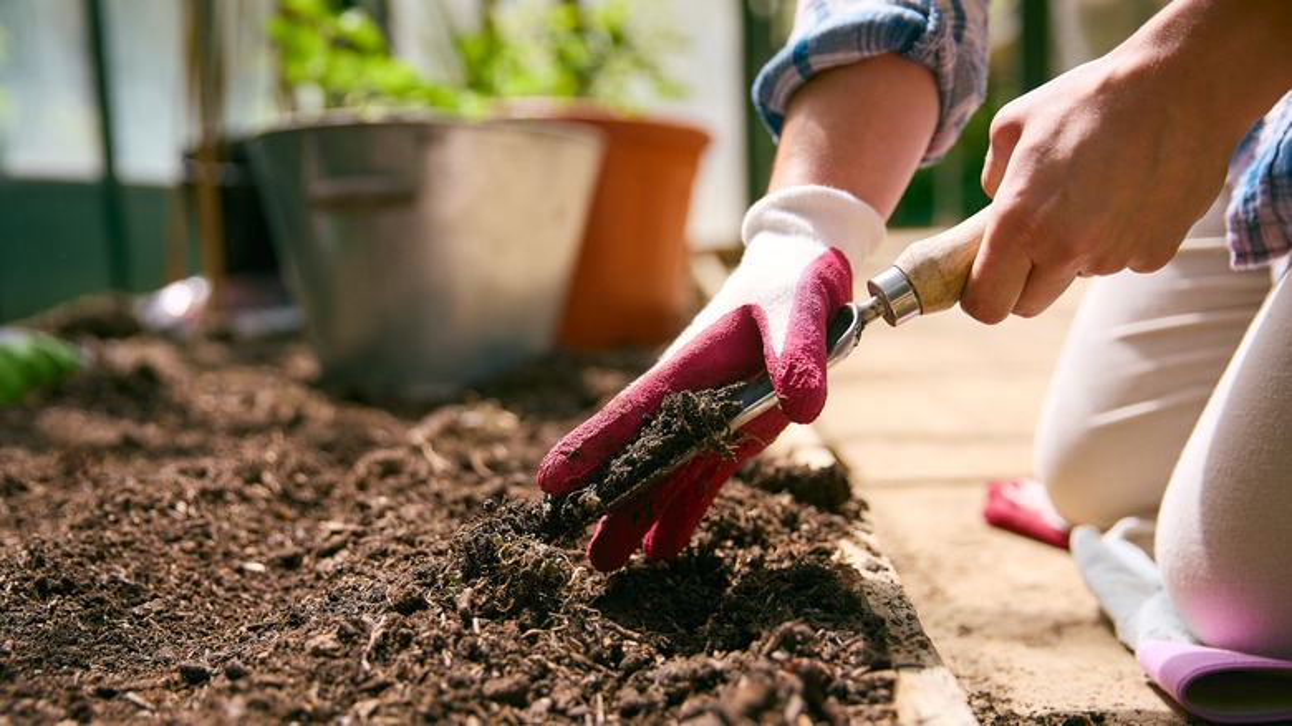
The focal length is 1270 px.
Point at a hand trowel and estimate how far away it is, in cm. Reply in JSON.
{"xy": [887, 302], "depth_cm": 59.3}
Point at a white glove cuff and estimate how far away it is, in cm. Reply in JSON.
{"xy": [817, 219], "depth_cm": 64.8}
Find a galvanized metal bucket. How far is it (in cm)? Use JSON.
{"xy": [426, 242], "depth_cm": 117.1}
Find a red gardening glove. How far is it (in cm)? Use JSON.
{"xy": [731, 353], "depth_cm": 61.3}
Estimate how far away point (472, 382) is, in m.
1.235
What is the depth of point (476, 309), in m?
1.223
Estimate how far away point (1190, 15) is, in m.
0.555
